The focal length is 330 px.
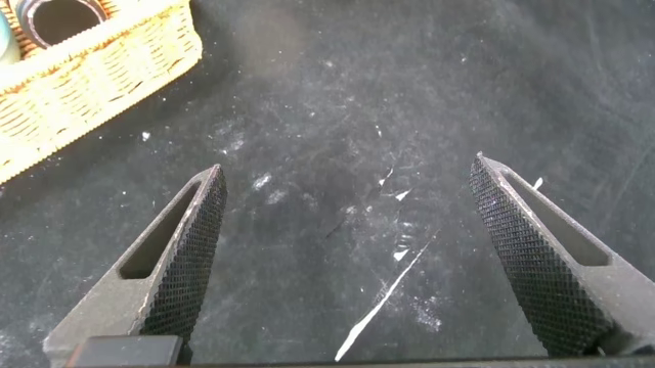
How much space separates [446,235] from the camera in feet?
0.822

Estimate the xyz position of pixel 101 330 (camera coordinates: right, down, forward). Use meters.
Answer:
(-0.042, 0.028, 0.062)

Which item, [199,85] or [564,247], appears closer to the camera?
[564,247]

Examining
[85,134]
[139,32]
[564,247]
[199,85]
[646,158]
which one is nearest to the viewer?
[564,247]

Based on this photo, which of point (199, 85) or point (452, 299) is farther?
point (199, 85)

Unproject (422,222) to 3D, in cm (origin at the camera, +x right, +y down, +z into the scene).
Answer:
(7.7, 3.0, 25.2)

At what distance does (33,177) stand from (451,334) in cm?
29.6

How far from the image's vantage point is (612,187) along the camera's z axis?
0.297 meters

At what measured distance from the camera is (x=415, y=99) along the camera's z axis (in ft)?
0.966

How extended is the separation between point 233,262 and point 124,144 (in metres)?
0.115

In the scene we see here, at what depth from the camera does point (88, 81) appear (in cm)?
20.3

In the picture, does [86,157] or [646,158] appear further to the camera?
[646,158]

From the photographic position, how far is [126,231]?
211 millimetres

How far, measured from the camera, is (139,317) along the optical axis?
0.065 metres

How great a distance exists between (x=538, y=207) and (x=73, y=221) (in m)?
0.248

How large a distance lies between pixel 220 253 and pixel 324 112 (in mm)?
136

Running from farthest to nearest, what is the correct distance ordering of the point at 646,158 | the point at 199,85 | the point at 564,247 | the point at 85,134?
the point at 646,158, the point at 199,85, the point at 85,134, the point at 564,247

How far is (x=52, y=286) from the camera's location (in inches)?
7.59

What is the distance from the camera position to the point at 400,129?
0.918 feet

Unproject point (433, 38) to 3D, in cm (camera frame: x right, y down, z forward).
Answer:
(11.2, -14.4, 32.7)

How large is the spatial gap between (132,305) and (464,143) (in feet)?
0.918

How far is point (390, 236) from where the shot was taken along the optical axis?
243mm

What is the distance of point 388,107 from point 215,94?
0.471ft
